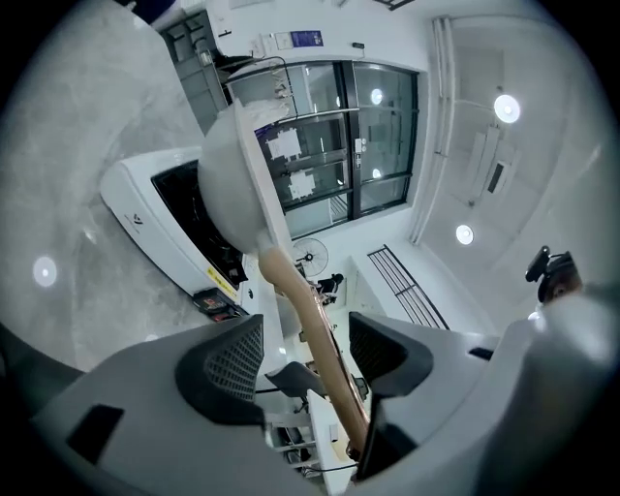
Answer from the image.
At what distance from the camera does the point at (251, 295) appear (metres)? No need to be exact. 0.3m
At what distance from the camera does the point at (285, 173) appear (metres)? No need to be exact. 2.6m
At what distance from the camera does the point at (429, 150) appear (metres)? No need to be exact. 2.6m
At what distance from the camera does the point at (364, 262) appear (metres)? No need to be exact. 4.3m
At what distance from the camera does the point at (409, 243) appear (metres)? No need to be exact. 4.5m
